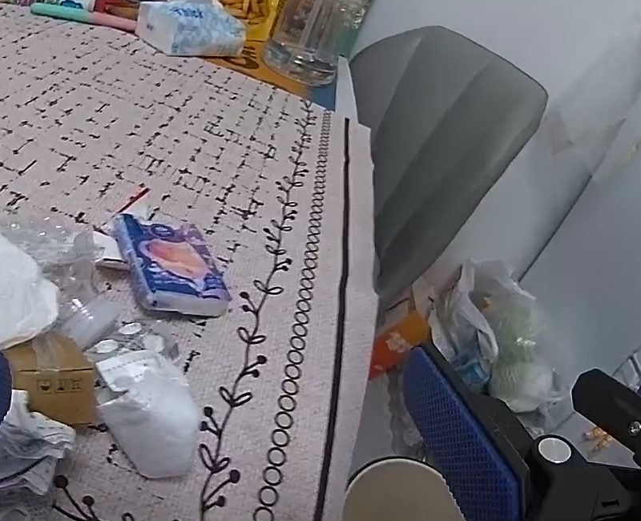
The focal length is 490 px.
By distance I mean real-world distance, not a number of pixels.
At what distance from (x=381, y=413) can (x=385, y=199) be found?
608 millimetres

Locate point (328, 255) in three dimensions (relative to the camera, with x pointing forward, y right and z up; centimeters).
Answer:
(39.3, 0.7, 0.4)

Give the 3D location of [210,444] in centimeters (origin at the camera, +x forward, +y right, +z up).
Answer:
(22.6, -5.0, -9.1)

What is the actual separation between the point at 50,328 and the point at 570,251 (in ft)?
4.180

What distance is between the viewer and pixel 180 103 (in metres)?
0.489

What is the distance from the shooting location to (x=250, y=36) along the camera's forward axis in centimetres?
78.4

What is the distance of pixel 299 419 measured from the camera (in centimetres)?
26.2

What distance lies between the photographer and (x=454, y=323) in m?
1.170

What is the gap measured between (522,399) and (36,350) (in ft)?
3.409

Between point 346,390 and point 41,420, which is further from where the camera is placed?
point 346,390

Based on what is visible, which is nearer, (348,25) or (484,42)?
(348,25)

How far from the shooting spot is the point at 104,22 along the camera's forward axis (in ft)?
1.923

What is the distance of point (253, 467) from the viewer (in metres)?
0.227

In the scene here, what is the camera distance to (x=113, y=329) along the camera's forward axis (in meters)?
0.219

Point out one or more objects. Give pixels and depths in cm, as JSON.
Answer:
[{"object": "crumpled grey printed wrapper", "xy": [21, 468], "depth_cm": 13.8}, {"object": "scrunched white mask-like cloth", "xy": [153, 412], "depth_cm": 17.2}, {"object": "small brown cardboard box", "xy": [57, 380], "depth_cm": 16.5}]

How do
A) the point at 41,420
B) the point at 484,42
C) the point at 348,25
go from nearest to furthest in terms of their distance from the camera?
the point at 41,420, the point at 348,25, the point at 484,42

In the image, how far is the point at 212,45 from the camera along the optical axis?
0.623 m

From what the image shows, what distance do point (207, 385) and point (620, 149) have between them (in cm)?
118.1
